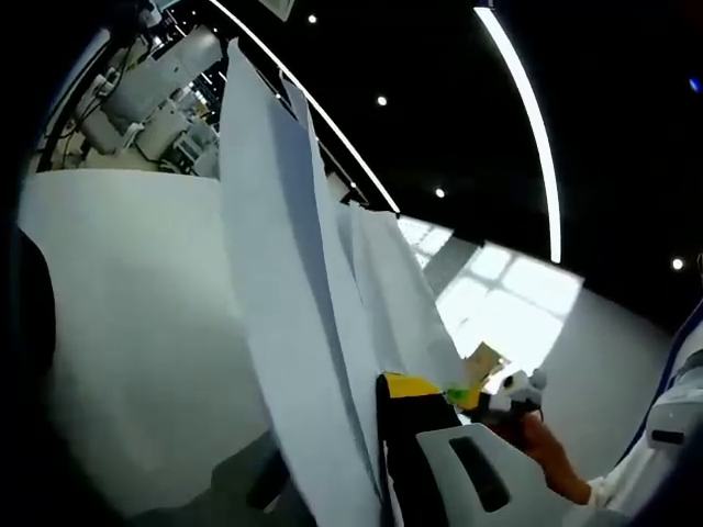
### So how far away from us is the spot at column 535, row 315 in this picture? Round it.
approx. 221 centimeters

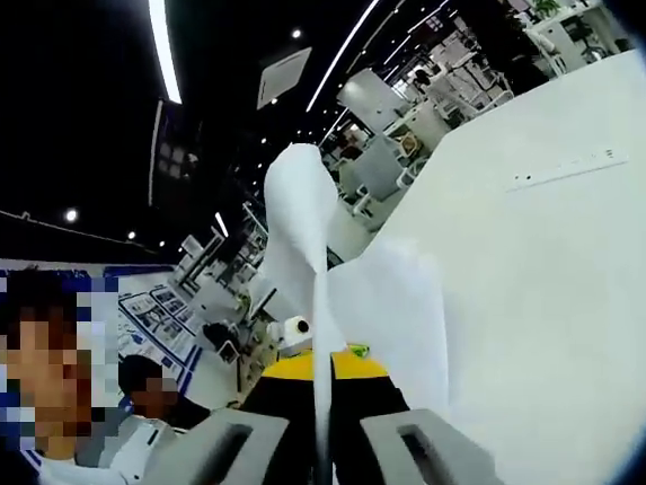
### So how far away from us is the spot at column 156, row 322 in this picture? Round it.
approx. 237 centimeters

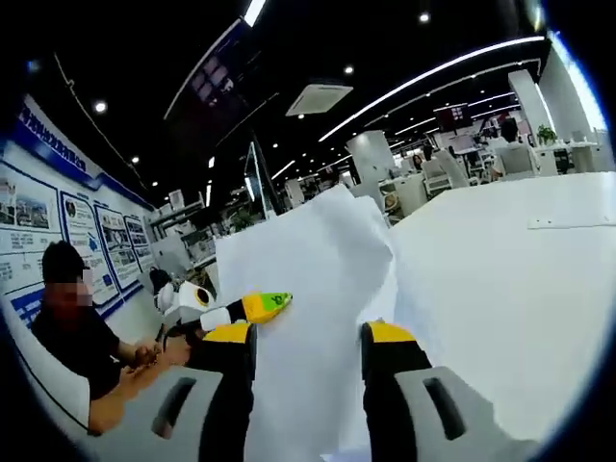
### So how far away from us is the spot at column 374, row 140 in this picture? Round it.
approx. 534 centimeters

